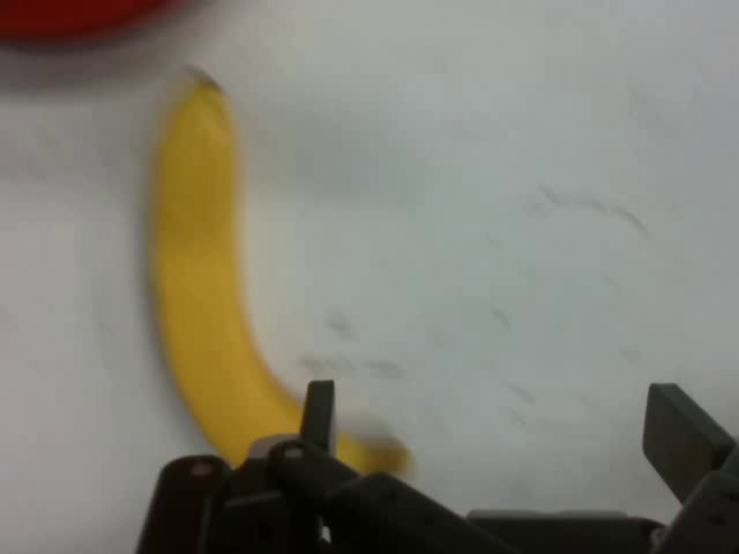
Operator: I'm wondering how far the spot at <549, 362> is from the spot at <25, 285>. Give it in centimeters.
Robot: around 25.4 cm
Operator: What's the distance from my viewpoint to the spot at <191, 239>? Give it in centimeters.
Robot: around 31.4 cm
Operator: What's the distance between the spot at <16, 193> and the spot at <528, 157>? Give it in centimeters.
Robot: around 23.9 cm
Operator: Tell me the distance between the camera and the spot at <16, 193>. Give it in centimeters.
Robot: around 32.5 cm
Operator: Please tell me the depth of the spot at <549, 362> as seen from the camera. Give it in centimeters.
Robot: around 35.0 cm
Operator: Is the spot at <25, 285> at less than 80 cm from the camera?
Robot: yes
